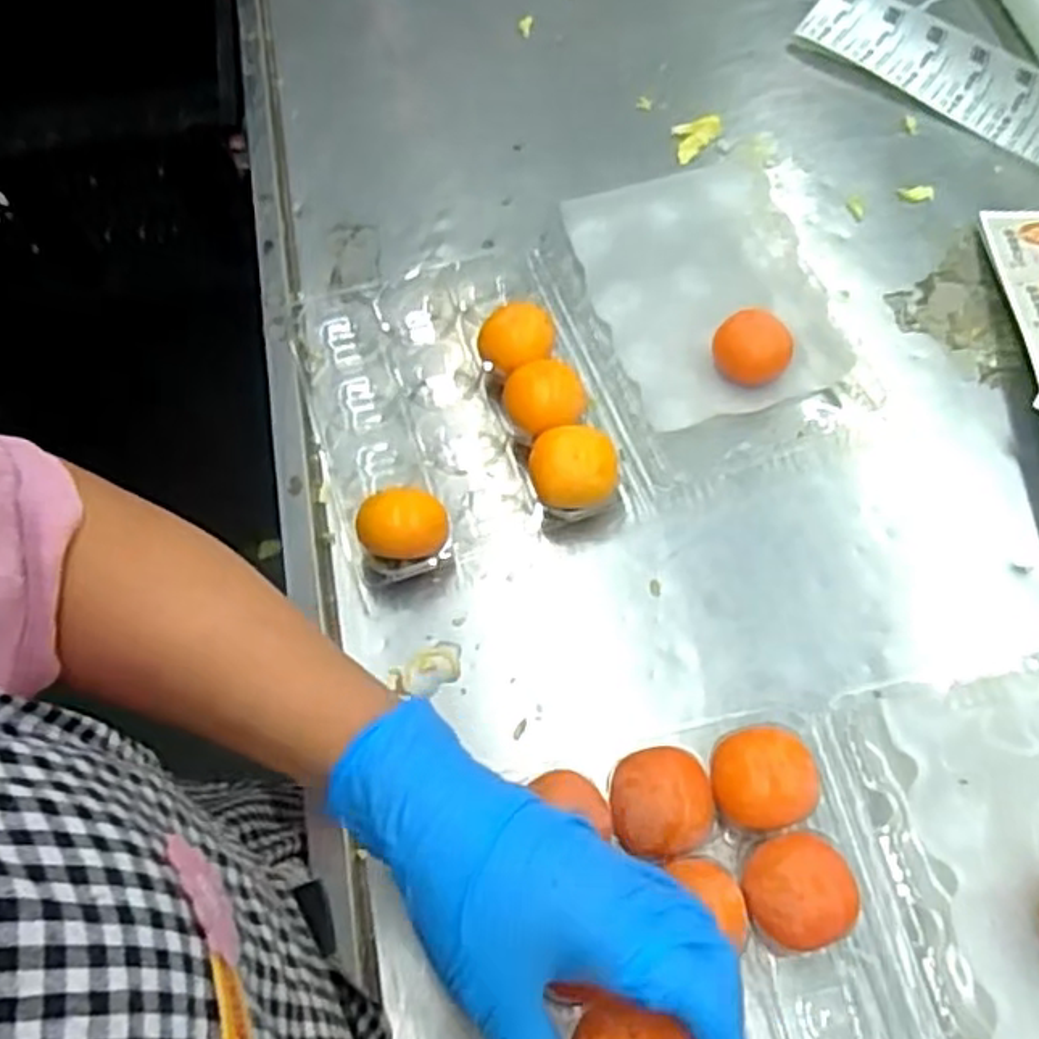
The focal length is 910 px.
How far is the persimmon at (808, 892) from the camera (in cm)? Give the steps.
Endpoints: (800, 830), (800, 954)
Physical size ≈ 5.8 cm
Size in pixels = 954 − 830 = 124 px
Distance = focal length × physical size / size in pixels = 910 × 5.8 / 124 = 42.6 cm
